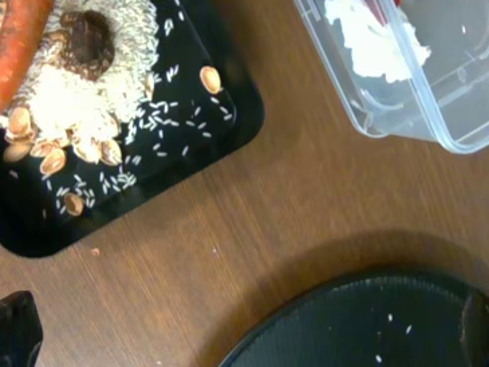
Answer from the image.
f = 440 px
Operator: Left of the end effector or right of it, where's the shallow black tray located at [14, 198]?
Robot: left
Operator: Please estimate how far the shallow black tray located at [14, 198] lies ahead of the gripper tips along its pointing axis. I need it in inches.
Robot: 7.0
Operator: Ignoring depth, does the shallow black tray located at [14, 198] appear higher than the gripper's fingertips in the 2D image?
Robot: yes
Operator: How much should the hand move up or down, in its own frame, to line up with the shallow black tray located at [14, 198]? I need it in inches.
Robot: 3.1 down
